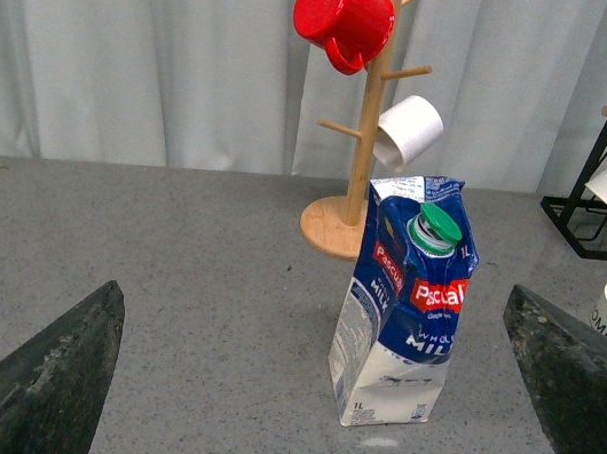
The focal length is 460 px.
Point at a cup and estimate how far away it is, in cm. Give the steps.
Position in the image: (410, 127)
Opposite edges: (376, 157), (432, 105)
Span in pixels = √((432 - 376)² + (157 - 105)²) = 76 px
Physical span ≈ 9.0 cm
Depth = focal length · physical span / span in pixels = 460 · 9.0 / 76 = 54.5 cm
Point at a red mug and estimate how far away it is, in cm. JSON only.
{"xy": [344, 16], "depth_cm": 39.3}
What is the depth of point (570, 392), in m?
0.081
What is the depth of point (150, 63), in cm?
63.5
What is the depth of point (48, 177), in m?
0.670
